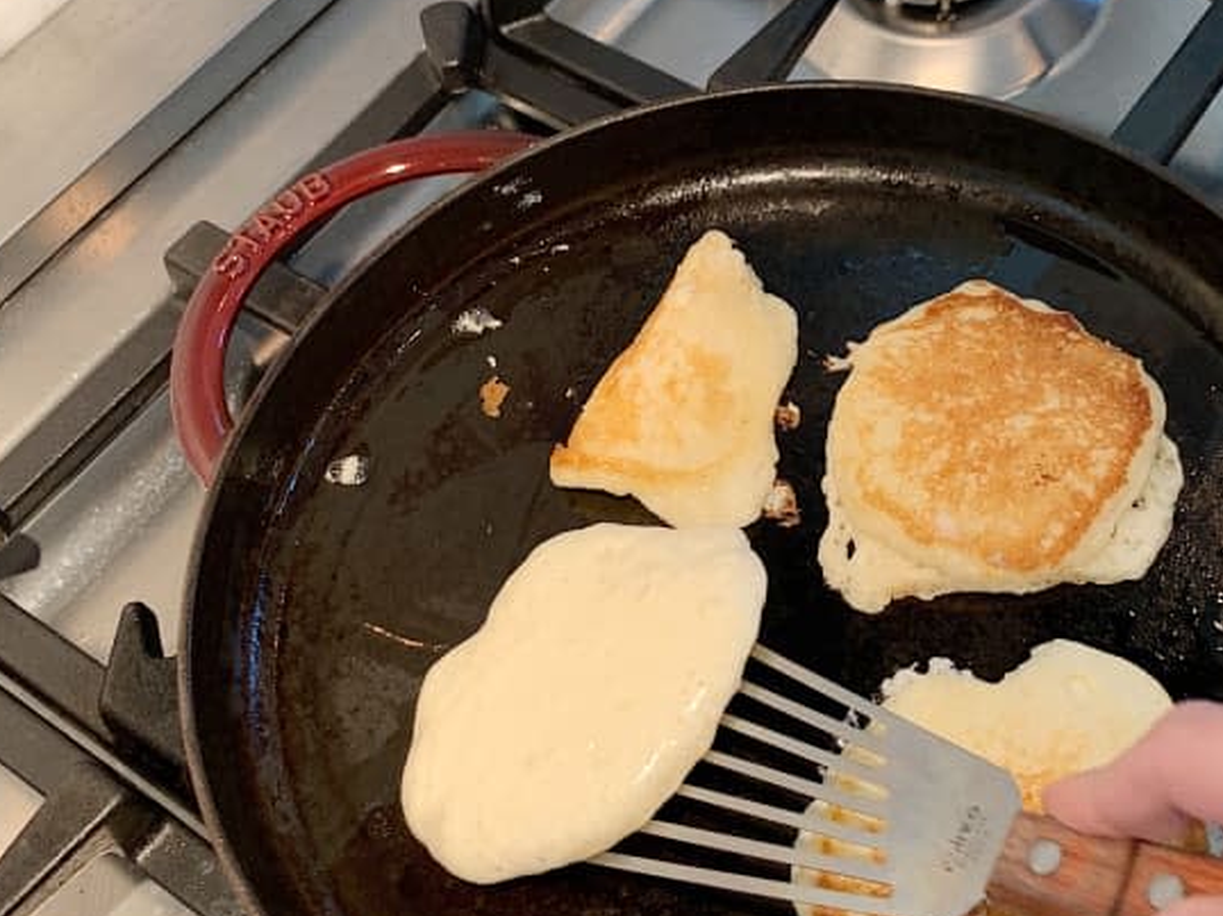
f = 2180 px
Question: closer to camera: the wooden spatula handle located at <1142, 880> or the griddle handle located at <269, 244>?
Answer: the wooden spatula handle

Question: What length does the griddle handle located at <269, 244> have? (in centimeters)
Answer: 11.8cm

